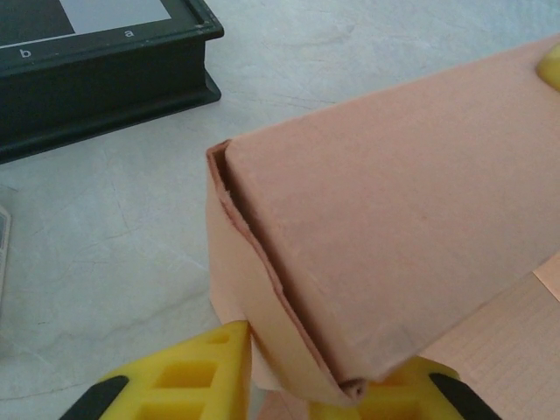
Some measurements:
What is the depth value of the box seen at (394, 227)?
Close to 5.2 cm.
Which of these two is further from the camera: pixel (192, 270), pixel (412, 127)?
It would be pixel (192, 270).
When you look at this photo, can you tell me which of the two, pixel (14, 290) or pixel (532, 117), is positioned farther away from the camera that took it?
Pixel (14, 290), it's more distant.
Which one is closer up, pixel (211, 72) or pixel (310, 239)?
Pixel (310, 239), it seems.
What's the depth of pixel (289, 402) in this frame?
The camera is 12.5 cm from pixel (289, 402).
